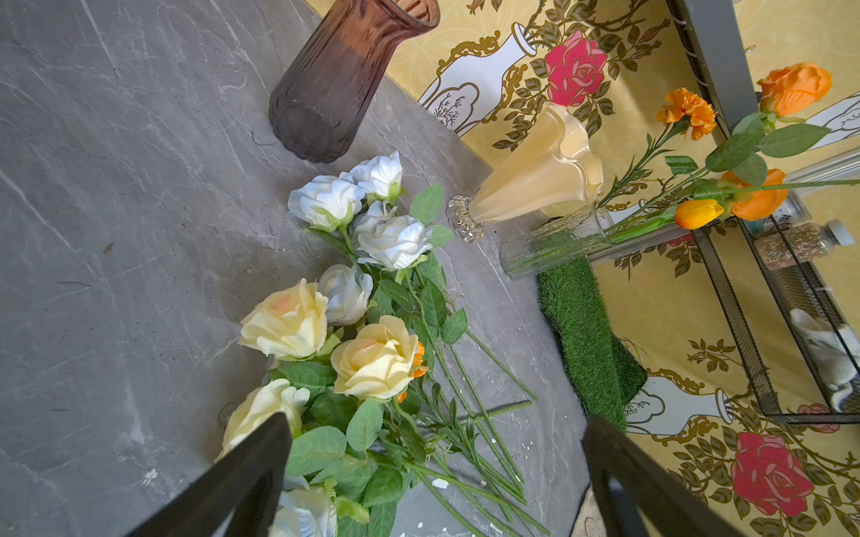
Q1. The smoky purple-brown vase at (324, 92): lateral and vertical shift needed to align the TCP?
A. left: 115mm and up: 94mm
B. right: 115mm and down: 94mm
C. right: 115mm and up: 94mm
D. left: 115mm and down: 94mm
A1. A.

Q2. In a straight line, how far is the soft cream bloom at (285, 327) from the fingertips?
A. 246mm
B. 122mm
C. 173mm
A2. C.

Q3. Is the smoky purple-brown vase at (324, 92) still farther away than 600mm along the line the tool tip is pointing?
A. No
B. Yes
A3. A.

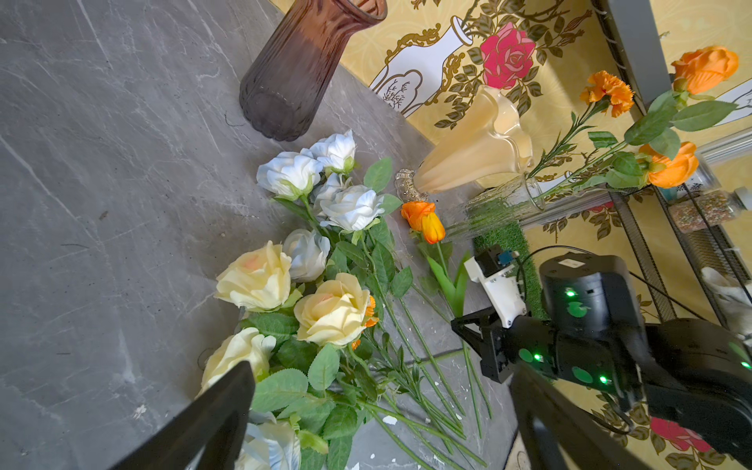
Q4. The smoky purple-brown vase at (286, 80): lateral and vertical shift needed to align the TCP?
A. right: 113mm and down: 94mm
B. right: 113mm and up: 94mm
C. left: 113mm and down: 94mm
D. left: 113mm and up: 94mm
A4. D.

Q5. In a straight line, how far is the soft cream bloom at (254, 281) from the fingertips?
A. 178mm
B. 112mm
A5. A.

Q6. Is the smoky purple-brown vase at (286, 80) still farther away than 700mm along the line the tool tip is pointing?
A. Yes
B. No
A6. B.

